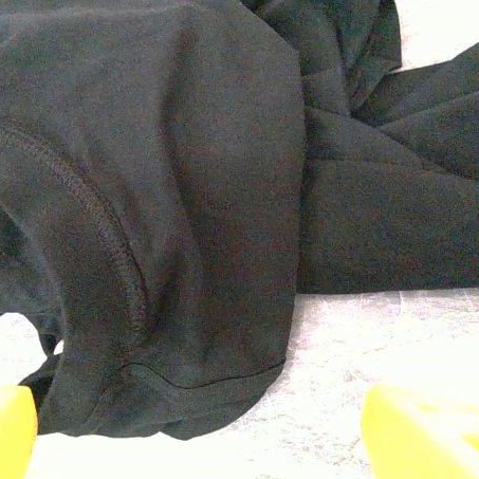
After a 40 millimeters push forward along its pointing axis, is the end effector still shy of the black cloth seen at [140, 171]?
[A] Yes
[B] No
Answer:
A
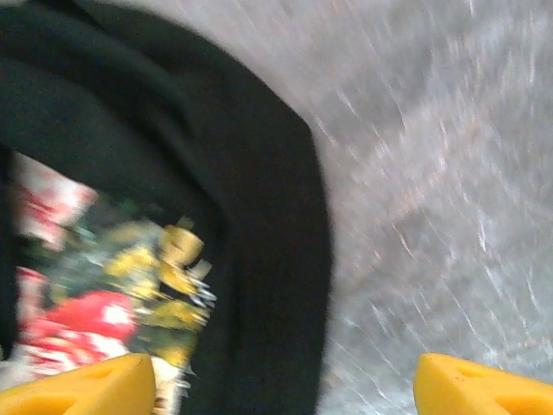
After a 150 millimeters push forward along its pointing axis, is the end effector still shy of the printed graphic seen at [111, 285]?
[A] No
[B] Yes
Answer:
A
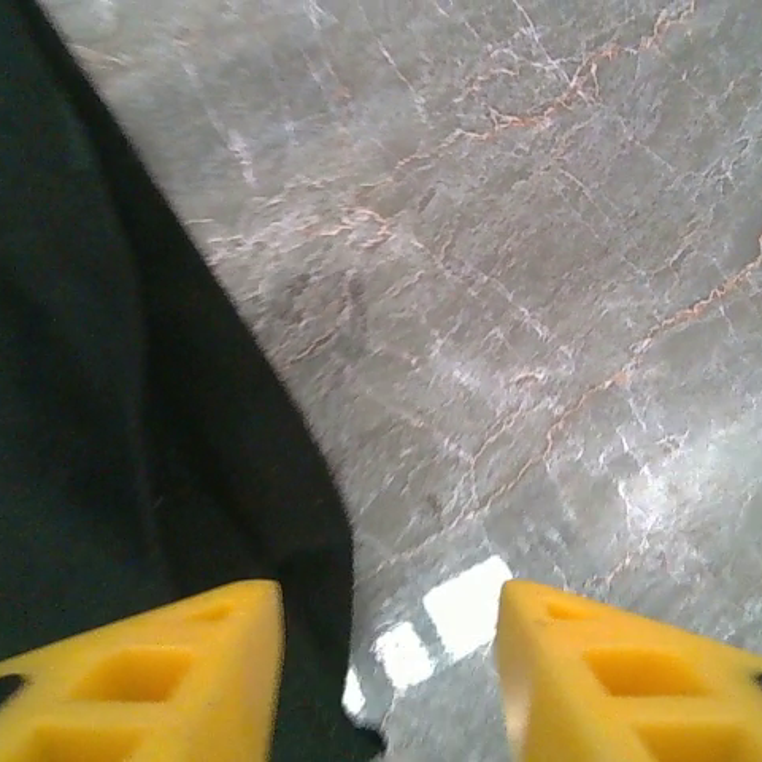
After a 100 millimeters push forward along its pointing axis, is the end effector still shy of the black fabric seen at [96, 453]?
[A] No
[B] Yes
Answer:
A
